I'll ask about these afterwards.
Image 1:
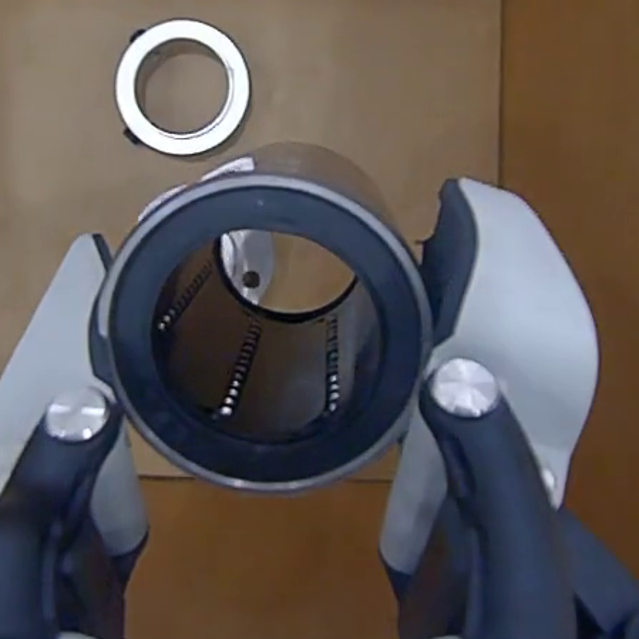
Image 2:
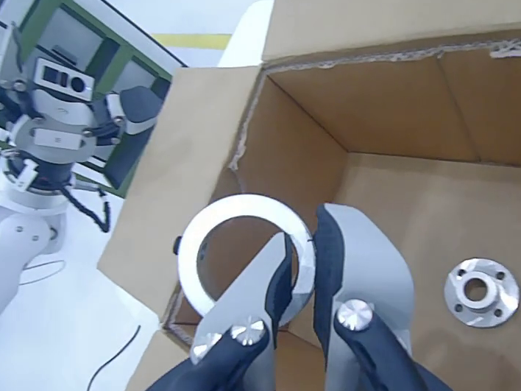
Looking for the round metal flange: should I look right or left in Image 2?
right
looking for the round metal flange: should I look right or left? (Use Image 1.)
left
